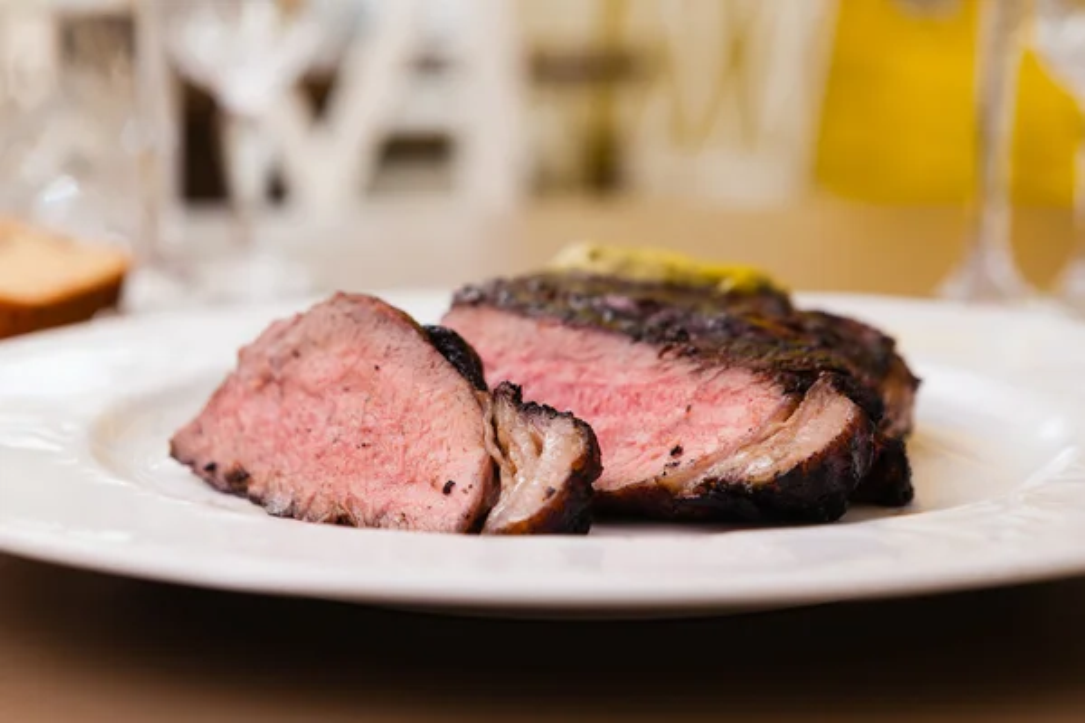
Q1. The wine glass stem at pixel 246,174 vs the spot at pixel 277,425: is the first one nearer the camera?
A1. no

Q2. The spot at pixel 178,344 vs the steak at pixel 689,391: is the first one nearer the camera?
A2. no

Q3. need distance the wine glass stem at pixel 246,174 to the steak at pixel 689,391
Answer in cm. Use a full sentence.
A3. The estimated distance from the steak at pixel 689,391 to the wine glass stem at pixel 246,174 is 59.1 centimeters.

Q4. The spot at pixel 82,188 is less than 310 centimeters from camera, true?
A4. yes

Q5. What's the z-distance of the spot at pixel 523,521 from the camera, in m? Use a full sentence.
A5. The range from the camera to the spot at pixel 523,521 is 0.575 meters.

